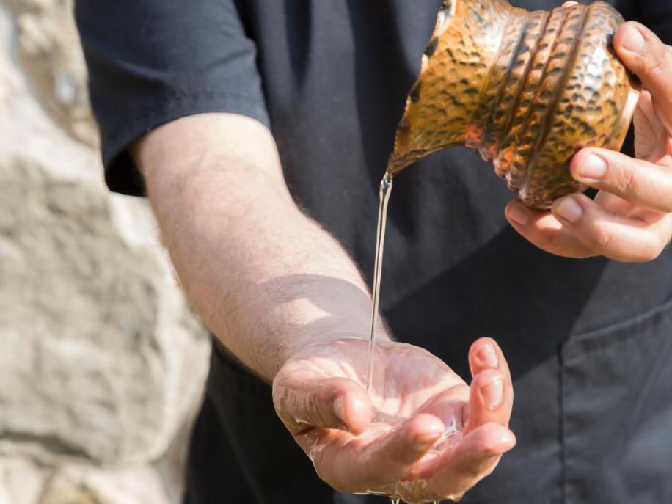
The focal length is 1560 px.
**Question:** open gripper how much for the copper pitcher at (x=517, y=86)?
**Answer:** 12 cm, roughly.

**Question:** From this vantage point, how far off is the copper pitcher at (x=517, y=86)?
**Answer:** The depth is 86 cm.

